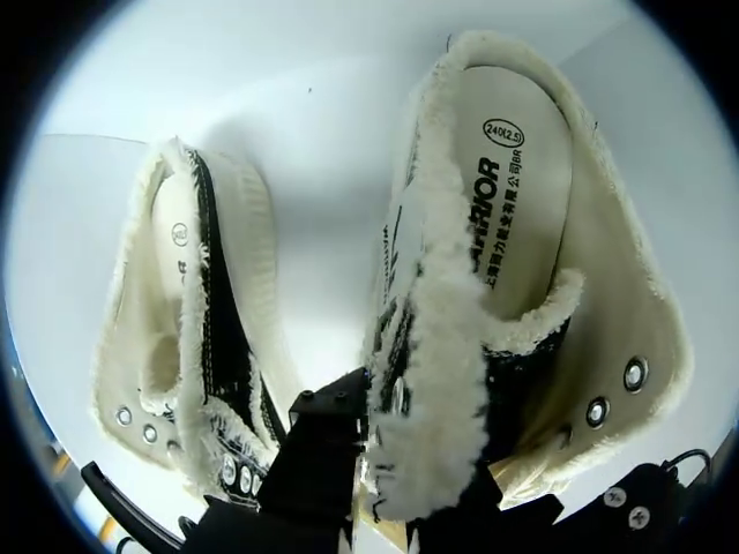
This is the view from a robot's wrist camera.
Work out how far pixel (366, 76) is from the camera's viewpoint.
Answer:
9.4 cm.
what depth is pixel (299, 381) at
Answer:
13.5 cm.
Which is at a greater distance from the camera, pixel (490, 149) or pixel (361, 317)?
Answer:
Pixel (361, 317).
Depth estimate for pixel (315, 262), please.
Answer:
11.8 cm.
What's the straight distance from pixel (530, 100) over to pixel (366, 76)?
Answer:
8.2 cm.
